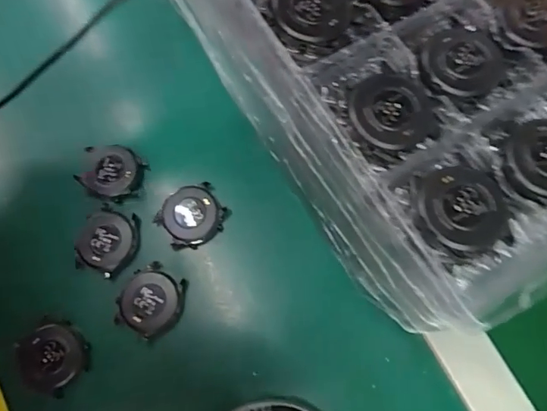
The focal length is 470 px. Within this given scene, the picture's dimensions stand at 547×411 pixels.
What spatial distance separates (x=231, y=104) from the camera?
60.3 centimetres

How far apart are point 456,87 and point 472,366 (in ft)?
0.677

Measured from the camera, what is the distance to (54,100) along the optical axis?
0.572 metres

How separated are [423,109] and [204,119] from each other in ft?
1.331

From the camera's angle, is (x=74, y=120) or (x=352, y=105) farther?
(x=74, y=120)

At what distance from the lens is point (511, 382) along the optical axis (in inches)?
13.13

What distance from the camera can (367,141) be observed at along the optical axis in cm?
24.6

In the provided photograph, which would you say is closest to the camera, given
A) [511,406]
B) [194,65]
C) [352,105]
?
[352,105]

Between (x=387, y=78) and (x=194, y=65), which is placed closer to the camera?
(x=387, y=78)

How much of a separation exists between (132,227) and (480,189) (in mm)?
247

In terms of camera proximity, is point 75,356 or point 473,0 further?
point 75,356

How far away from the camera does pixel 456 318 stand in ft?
0.741

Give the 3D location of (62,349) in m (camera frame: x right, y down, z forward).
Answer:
(-0.150, 0.103, 0.336)

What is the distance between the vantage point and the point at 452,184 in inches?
9.22

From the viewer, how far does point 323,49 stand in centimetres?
26.1

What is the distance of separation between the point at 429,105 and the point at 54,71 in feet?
1.568

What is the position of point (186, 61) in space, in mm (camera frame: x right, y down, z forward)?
(-106, -175, 576)

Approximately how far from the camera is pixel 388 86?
25.3 cm

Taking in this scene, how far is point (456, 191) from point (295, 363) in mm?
316

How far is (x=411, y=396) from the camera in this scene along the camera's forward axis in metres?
0.425

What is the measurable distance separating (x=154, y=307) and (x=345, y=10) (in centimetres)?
23.6

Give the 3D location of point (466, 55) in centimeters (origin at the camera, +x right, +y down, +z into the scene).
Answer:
(10.6, -8.3, 26.1)

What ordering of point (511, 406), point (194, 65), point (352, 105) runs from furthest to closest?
point (194, 65) > point (511, 406) > point (352, 105)
